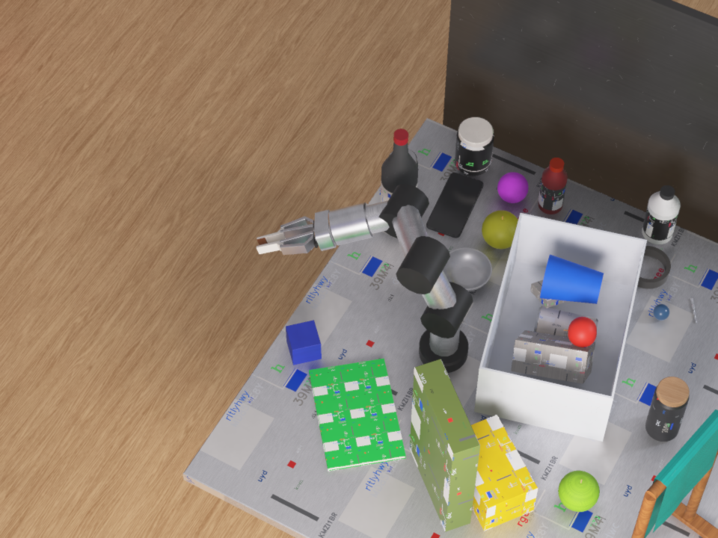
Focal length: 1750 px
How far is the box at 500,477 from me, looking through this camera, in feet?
10.8 ft from the camera.

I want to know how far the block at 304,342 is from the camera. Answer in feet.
It's 11.5 ft away.

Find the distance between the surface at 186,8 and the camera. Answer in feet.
The surface at 186,8 sits about 16.3 ft away.

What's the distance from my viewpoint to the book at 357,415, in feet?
Looks like 11.4 ft.

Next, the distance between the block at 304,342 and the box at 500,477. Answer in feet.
~1.6 ft

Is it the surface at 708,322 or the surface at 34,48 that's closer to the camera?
Going with the surface at 708,322.

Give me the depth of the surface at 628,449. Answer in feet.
The surface at 628,449 sits about 11.3 ft away.

